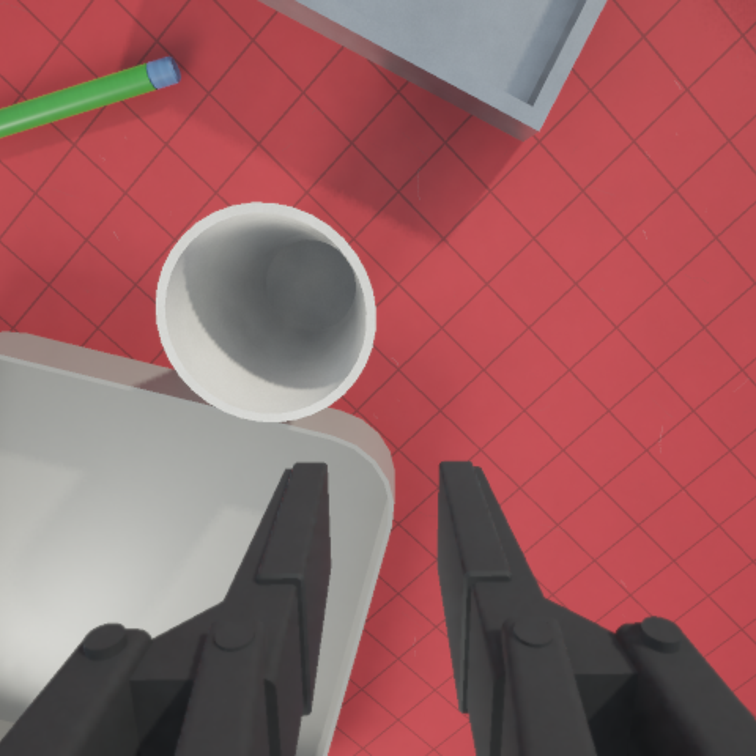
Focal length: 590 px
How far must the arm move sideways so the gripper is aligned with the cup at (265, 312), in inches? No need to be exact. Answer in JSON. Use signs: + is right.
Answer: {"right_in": -2}
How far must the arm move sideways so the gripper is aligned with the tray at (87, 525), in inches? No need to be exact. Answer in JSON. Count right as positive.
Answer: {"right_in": -6}
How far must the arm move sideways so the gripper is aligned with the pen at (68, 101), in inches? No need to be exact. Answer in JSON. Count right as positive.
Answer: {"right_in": -5}
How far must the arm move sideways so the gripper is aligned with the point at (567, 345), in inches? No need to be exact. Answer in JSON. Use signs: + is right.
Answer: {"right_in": 4}
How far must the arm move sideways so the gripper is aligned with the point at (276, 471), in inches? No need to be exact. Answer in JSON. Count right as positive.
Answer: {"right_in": -2}
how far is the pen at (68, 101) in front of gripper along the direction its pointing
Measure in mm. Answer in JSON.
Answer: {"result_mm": 179}
